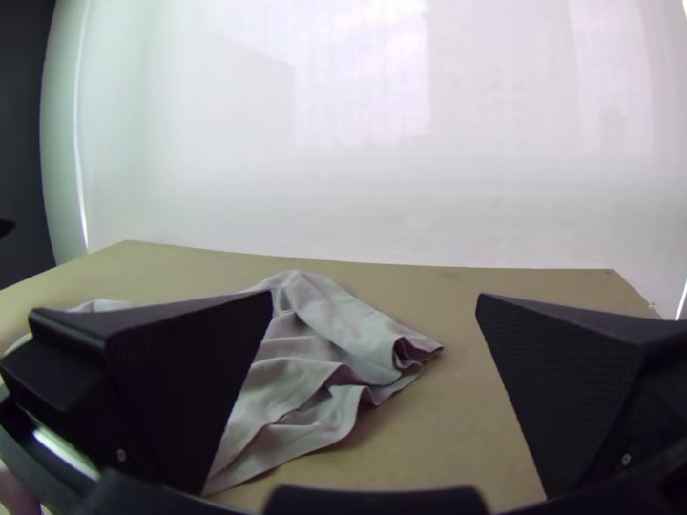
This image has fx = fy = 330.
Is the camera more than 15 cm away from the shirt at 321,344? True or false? true
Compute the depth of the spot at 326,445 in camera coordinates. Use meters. 0.213 m
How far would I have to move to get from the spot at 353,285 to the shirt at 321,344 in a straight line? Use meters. 0.194 m
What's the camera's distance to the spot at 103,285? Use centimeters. 51.7 cm
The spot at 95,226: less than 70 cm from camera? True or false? false
